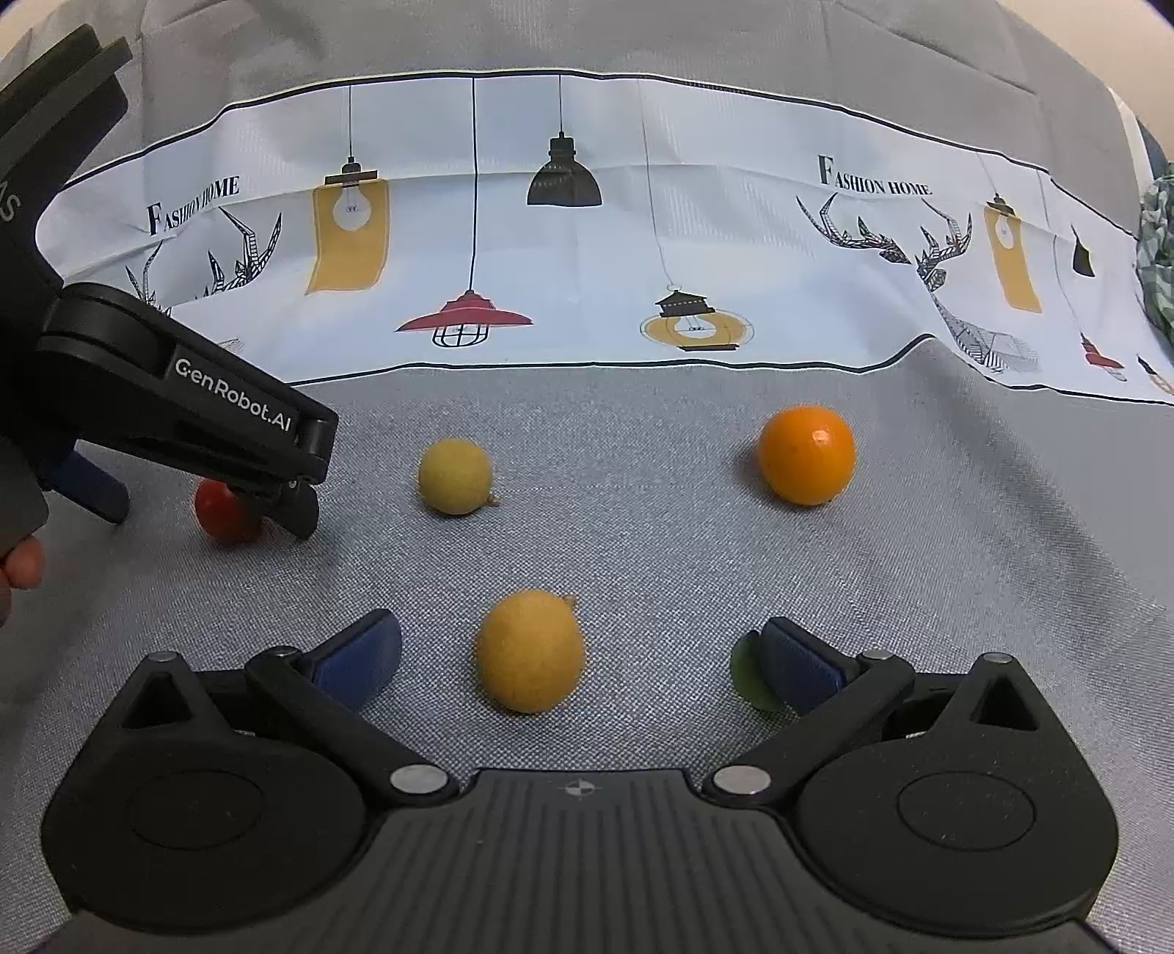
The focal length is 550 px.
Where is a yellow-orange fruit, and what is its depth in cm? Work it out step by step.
Pixel: (530, 652)
Opposite edges: (474, 656), (584, 647)
Apparent size = sqrt((584 - 474)^2 + (656 - 647)^2) = 110 px
Physical size: about 2.7 cm
Depth = focal length * physical size / apparent size = 550 * 2.7 / 110 = 13.5 cm
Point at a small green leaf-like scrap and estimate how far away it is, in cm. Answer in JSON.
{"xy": [747, 679], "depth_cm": 13.9}
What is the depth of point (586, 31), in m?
0.337
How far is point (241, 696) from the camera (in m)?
0.076
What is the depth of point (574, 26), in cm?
33.3
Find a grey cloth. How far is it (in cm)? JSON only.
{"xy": [661, 573], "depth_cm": 17.0}
